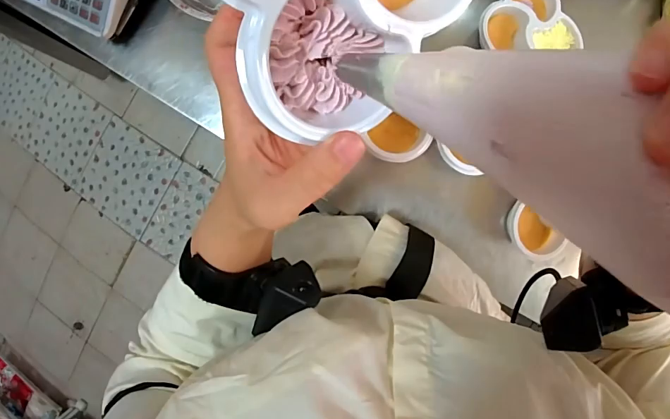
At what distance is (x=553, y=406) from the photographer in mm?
191

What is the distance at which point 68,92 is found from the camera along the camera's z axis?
1.213m

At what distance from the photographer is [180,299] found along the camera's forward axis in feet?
0.941

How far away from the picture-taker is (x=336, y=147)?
0.617 feet

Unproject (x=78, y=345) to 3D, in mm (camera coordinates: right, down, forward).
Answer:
(-874, 499, 1268)

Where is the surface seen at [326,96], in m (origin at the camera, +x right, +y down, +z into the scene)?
(-0.004, -0.052, 0.194)

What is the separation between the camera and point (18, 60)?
1204mm

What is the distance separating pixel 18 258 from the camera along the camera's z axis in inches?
48.46

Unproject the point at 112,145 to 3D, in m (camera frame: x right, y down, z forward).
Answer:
(-0.707, -0.191, 1.242)

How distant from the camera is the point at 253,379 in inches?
8.04

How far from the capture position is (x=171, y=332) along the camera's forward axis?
0.296 meters

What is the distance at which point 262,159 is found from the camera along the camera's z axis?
20.3 cm
